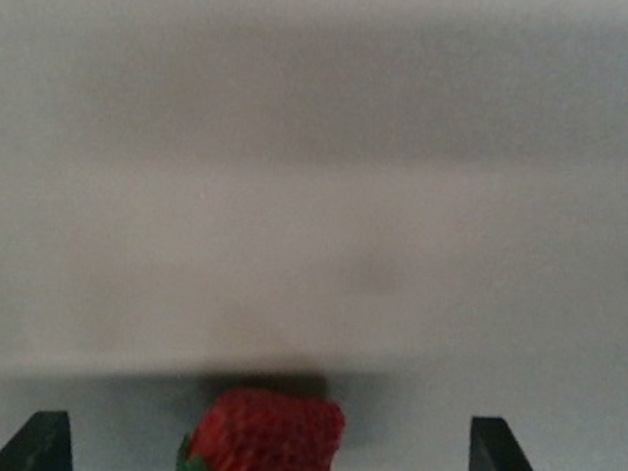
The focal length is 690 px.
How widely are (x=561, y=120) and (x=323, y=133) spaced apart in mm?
53

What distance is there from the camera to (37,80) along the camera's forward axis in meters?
0.134

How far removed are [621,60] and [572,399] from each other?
0.288 ft

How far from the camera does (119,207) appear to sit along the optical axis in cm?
14.7

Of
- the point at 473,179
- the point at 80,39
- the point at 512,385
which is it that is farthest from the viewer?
the point at 512,385

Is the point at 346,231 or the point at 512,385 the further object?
the point at 512,385

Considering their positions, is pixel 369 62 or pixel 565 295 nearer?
pixel 369 62

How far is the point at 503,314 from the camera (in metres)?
0.167

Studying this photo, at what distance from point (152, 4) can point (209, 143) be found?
0.099ft

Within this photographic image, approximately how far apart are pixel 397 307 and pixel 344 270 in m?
0.017

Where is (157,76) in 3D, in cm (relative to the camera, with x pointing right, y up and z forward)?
(-3.2, 3.2, 13.6)

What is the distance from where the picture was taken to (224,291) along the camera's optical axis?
158 mm

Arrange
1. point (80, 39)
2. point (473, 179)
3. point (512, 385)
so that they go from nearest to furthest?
1. point (80, 39)
2. point (473, 179)
3. point (512, 385)

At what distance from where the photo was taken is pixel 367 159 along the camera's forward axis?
14.8cm

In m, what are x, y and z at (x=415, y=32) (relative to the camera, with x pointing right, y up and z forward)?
(0.021, 0.042, 0.138)

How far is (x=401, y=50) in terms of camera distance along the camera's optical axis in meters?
0.139

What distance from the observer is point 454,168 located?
0.495 feet

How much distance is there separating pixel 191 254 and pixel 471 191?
64mm

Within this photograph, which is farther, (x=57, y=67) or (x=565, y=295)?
(x=565, y=295)

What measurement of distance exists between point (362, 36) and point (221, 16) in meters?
0.029

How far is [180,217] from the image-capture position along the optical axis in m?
0.149

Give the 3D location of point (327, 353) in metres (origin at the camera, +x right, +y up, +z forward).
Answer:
(0.003, -0.028, 0.167)

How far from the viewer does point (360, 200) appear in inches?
5.97
